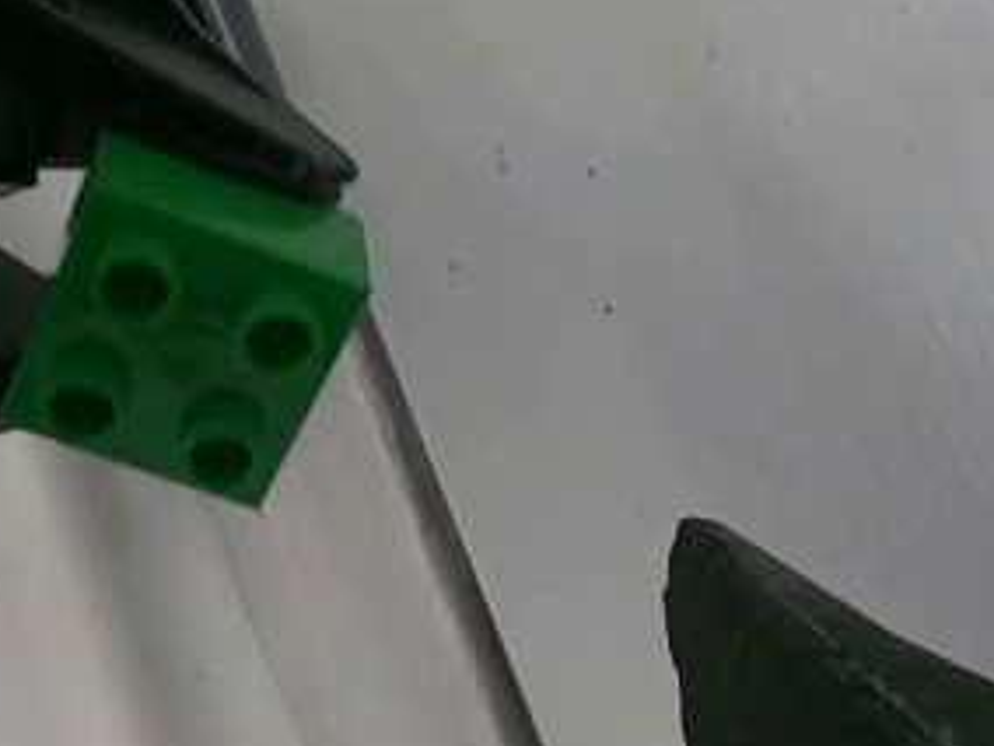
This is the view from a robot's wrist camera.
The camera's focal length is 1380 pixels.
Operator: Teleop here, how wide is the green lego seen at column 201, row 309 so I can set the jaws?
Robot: 3.0 cm
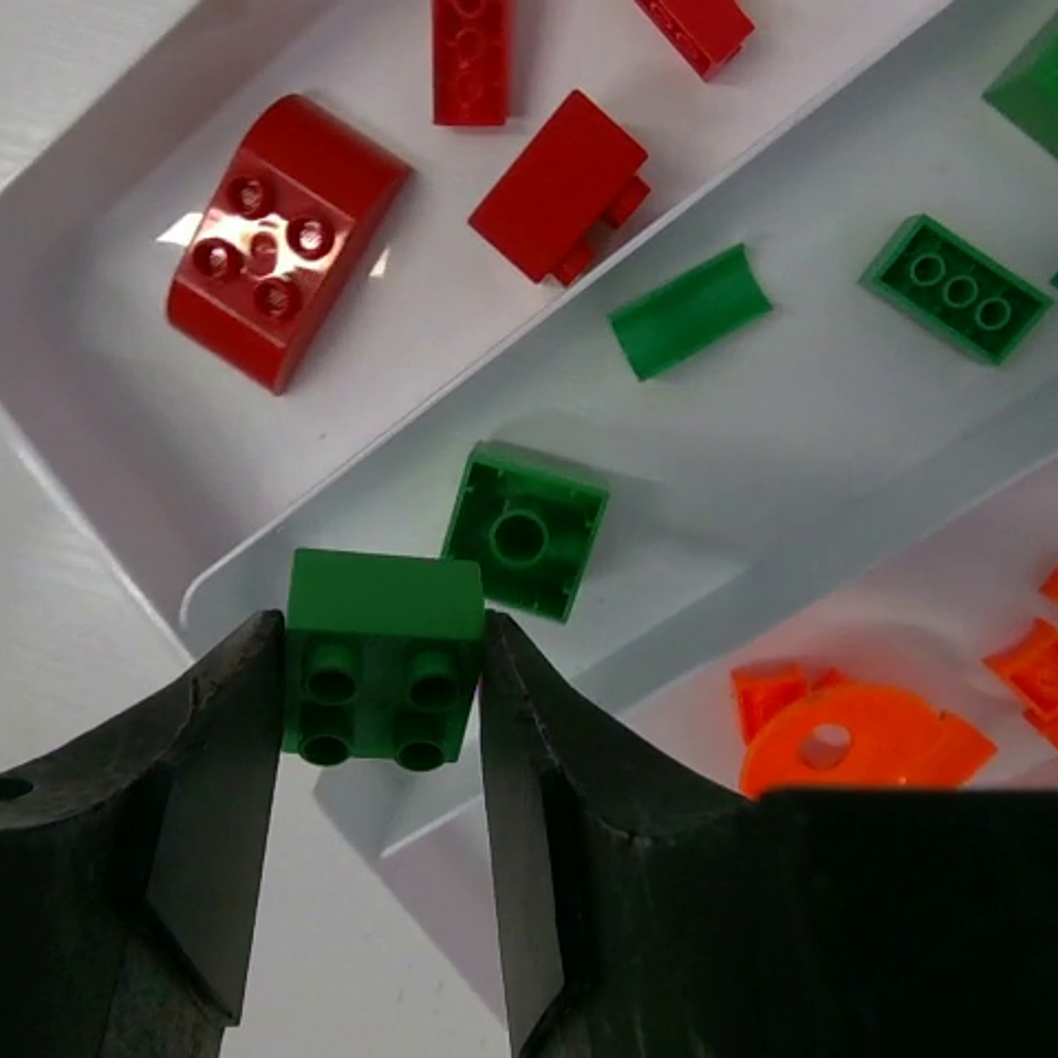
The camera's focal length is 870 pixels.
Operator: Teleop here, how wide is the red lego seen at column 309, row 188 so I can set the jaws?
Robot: 3.3 cm
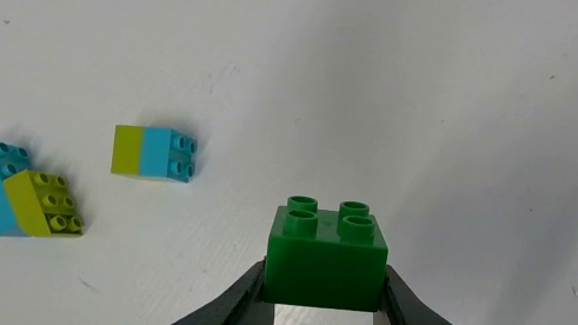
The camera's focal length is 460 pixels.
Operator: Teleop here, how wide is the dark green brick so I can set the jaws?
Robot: 3.1 cm
